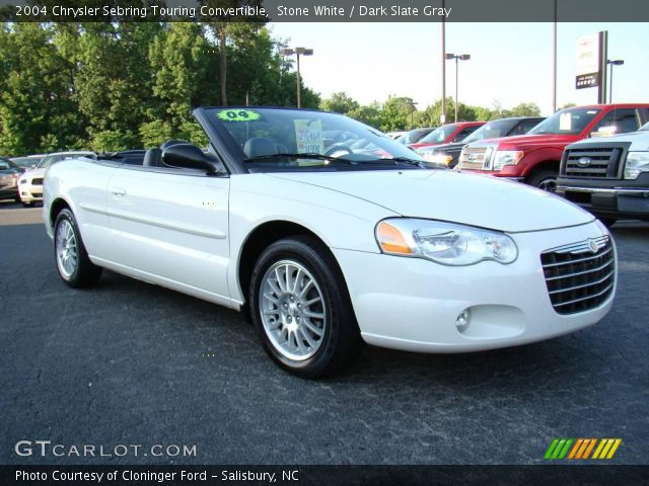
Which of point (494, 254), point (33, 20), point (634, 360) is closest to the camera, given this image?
point (494, 254)

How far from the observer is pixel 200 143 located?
14.9ft

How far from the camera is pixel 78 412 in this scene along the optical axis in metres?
2.76

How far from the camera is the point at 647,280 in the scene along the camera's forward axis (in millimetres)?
5117

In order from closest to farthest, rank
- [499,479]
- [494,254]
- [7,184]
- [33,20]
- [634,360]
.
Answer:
[499,479], [494,254], [634,360], [7,184], [33,20]

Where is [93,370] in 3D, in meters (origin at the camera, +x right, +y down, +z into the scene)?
(-1.27, 0.70, 3.29)

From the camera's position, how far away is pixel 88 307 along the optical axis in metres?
4.59

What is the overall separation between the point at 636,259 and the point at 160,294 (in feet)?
15.4

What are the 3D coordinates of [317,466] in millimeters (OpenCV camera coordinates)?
(-25, 860, 2291)

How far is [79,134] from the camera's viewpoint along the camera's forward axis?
48.0 m

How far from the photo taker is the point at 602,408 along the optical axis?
107 inches

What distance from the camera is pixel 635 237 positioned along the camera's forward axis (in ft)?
24.9

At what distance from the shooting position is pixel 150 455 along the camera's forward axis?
2.38 meters

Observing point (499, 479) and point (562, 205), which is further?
point (562, 205)

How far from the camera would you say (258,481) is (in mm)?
2213

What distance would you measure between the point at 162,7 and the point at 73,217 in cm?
5253

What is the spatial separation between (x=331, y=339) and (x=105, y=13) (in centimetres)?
5282

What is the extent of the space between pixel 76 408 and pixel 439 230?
189 centimetres

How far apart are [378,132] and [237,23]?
166ft

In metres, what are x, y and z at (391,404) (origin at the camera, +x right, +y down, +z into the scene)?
(0.32, 0.77, 2.82)

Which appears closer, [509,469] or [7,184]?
[509,469]

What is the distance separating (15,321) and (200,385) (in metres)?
1.94
